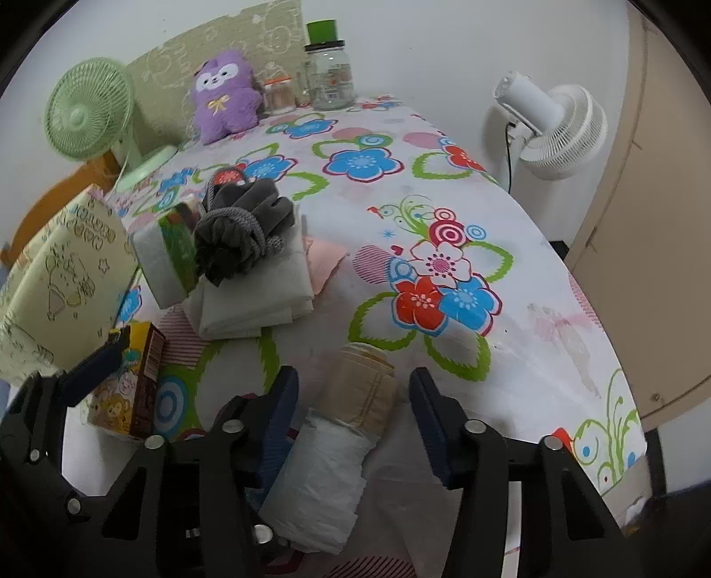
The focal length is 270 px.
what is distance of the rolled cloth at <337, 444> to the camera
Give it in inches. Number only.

4.0

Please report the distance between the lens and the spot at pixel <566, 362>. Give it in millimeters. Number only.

117

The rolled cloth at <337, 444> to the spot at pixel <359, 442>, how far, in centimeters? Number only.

1.0

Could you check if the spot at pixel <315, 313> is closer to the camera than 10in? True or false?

True.

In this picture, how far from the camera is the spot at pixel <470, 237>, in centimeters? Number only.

17.8

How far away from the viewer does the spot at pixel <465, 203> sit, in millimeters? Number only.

202

